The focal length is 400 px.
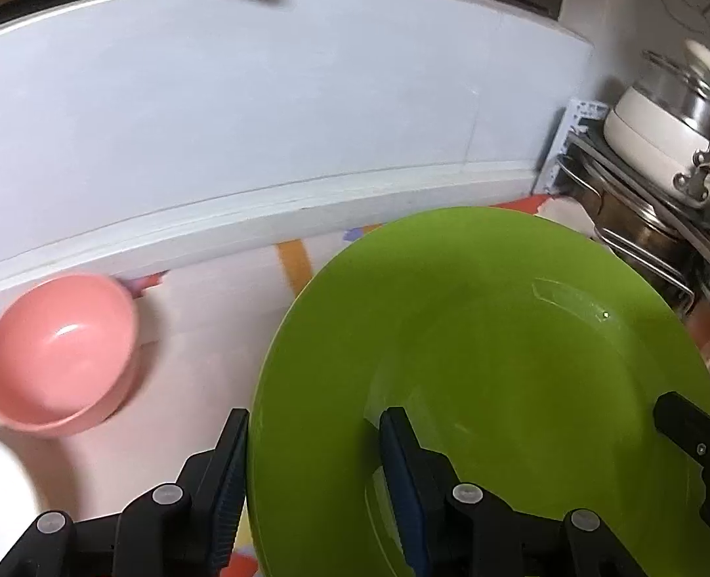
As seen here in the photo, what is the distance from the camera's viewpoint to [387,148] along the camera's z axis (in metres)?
0.363

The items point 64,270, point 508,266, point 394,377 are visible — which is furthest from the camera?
point 64,270

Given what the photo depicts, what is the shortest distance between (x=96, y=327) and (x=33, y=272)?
8.6cm

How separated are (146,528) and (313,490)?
51 mm

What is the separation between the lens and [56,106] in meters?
0.194

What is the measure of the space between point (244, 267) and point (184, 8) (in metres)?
0.212

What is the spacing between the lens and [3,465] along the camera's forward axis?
5.90 inches

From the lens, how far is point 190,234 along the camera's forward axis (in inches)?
12.16

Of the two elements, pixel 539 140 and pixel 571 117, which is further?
pixel 539 140

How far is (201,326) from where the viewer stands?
0.949 feet

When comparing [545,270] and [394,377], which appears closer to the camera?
[394,377]

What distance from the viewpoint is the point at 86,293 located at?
0.245m

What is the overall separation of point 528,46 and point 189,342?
42.6cm

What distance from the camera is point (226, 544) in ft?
0.231

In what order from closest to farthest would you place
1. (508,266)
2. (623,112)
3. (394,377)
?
1. (394,377)
2. (508,266)
3. (623,112)

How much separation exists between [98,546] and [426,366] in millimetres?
117

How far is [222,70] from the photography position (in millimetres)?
242

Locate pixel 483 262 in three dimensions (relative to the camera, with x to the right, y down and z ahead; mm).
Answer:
(55, -11, 167)

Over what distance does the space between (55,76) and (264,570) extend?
0.943 ft

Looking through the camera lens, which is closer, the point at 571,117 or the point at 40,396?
the point at 40,396

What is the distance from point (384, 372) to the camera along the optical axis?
0.133 m

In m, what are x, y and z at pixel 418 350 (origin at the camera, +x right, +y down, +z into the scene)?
(0.023, 0.022, 0.144)

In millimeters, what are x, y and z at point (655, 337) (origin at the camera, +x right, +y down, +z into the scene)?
(150, 21, 158)
